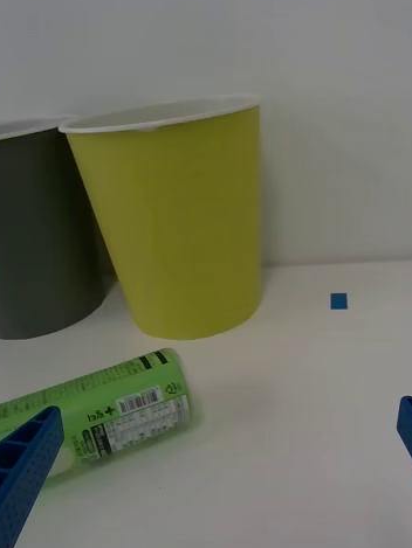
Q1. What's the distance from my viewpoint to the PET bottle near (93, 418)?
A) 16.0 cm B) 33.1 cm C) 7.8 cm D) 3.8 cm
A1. B

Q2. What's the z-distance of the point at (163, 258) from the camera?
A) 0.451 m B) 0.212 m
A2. A

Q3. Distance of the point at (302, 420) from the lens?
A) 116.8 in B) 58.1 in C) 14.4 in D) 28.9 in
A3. C

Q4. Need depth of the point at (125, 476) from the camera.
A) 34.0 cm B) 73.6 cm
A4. A

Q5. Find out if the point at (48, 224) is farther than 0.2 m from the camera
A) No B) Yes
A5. B

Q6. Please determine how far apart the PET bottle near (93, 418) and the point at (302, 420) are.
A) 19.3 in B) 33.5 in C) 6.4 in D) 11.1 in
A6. C

